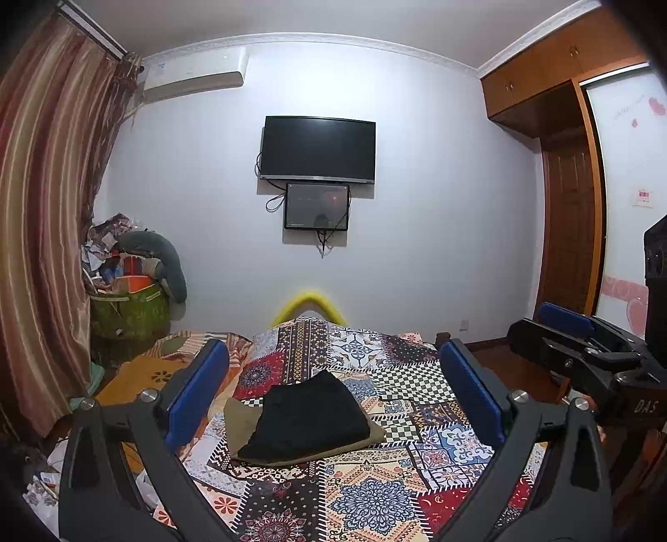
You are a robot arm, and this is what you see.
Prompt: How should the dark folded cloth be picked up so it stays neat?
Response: Grip all layers together, lift gently

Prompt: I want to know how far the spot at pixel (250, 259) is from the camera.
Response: 5.3 ft

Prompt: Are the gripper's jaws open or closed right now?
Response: Open

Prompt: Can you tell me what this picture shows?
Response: A gripper faces a bed with a colourful patchwork-patterned cover and folded dark cloth on it, in a room with two wall-mounted screens, an air conditioner and striped curtains.

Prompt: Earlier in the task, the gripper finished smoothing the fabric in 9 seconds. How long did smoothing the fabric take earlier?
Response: Smoothing the fabric took 9 seconds.

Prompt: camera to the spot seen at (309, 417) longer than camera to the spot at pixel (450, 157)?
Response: no

